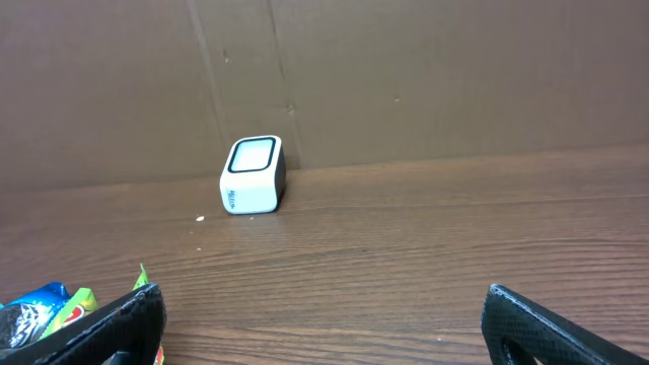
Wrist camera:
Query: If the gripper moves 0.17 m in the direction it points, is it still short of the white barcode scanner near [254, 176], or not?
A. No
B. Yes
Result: B.
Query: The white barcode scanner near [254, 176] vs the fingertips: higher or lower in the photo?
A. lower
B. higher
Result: B.
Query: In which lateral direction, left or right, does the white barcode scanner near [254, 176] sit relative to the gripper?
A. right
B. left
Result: B.
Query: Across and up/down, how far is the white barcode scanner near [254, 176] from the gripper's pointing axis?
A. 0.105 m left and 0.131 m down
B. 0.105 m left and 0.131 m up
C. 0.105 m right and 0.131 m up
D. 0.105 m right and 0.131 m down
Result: A.
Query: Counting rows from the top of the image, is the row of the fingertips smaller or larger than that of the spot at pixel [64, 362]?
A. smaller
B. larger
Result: A.
